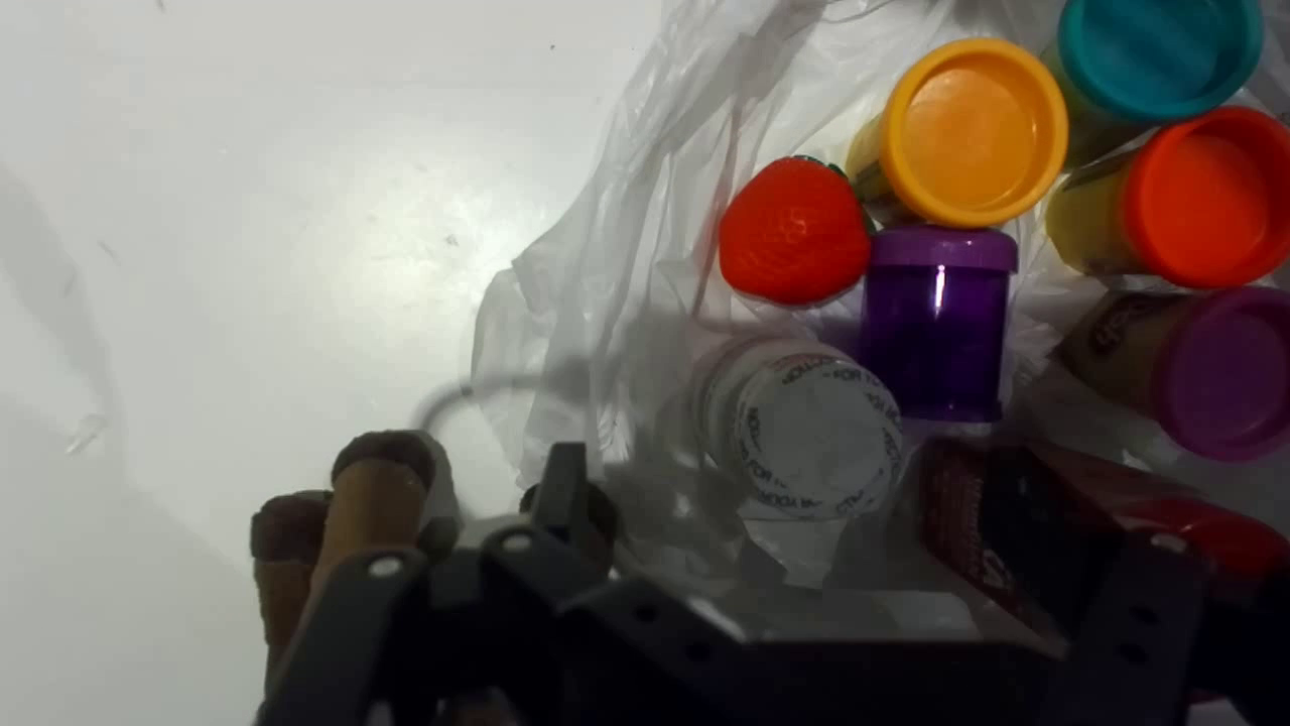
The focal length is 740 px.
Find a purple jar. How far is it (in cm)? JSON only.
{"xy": [938, 334], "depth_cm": 22.3}
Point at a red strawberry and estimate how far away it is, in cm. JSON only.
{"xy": [795, 234], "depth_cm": 21.7}
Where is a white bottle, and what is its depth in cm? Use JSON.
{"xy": [821, 434], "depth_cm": 17.7}
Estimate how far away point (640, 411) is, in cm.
23.2
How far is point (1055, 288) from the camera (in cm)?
25.7
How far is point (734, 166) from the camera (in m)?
0.231
